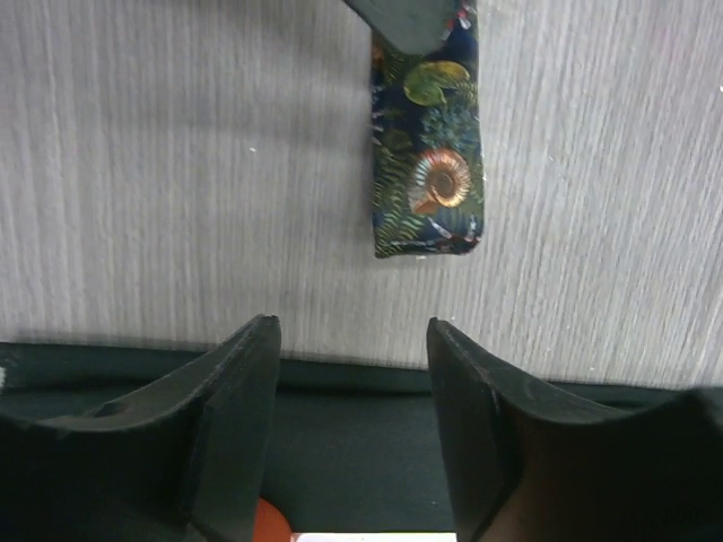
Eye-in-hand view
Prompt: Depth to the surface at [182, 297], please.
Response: 0.198 m.

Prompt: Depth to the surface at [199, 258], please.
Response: 0.194 m.

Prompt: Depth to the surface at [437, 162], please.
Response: 0.144 m.

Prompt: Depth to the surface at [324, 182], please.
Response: 0.188 m.

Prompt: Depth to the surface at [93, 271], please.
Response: 0.193 m.

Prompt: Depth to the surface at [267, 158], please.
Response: 0.185 m.

